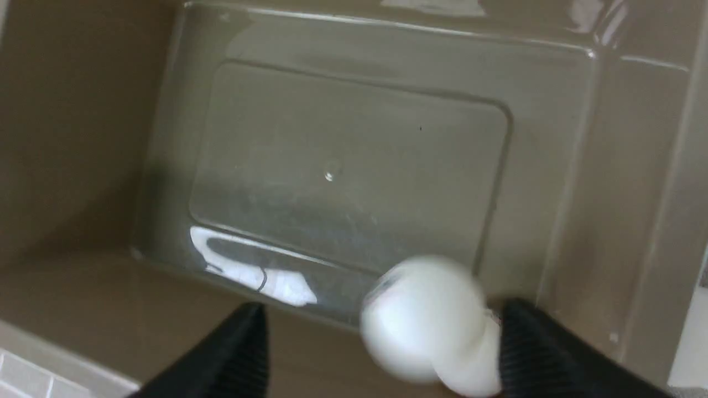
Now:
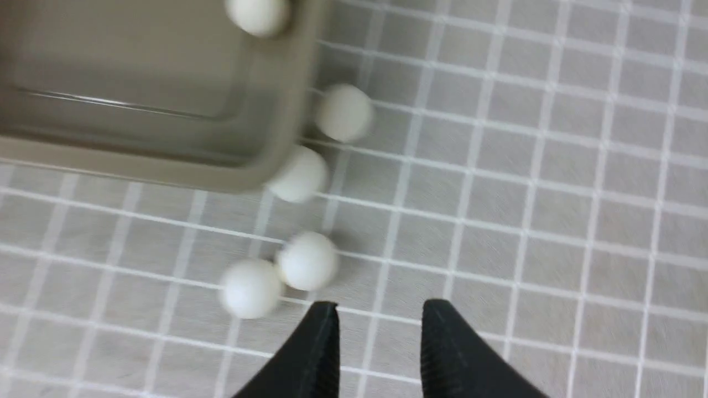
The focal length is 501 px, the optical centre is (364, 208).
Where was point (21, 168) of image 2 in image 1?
hidden
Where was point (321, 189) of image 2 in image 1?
out of view
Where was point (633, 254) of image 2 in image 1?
out of view
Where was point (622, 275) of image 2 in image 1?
out of view
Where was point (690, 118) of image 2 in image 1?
out of view
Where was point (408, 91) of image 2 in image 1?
out of view
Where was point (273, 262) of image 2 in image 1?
out of view
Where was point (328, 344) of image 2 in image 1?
on the gripper
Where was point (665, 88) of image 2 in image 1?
out of view
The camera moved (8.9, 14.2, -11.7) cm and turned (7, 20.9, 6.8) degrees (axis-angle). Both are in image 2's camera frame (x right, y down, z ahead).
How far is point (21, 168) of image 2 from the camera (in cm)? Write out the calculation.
Match in image 1: hidden, so can't triangulate
Estimated depth ≈ 35.6 cm
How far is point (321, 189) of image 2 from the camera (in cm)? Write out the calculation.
Match in image 1: out of view, so can't triangulate
Estimated depth ≈ 35.9 cm
